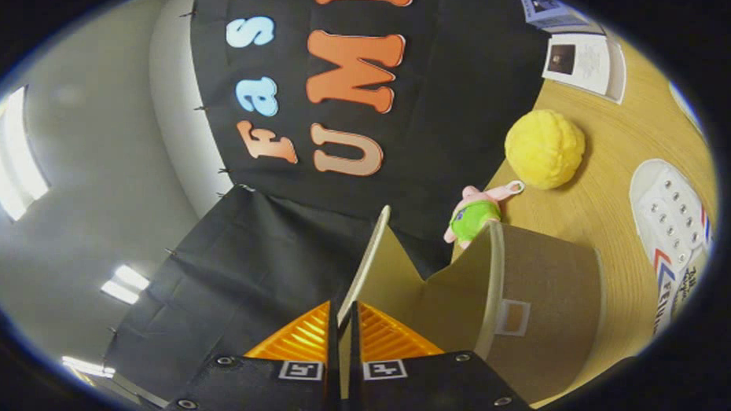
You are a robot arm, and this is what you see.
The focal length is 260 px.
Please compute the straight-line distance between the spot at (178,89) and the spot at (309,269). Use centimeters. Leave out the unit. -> 130.0
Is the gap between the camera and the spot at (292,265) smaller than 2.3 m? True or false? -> true
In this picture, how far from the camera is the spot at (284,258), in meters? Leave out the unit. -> 1.111
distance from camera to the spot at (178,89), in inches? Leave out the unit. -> 38.1
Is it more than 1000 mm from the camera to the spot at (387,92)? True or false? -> false
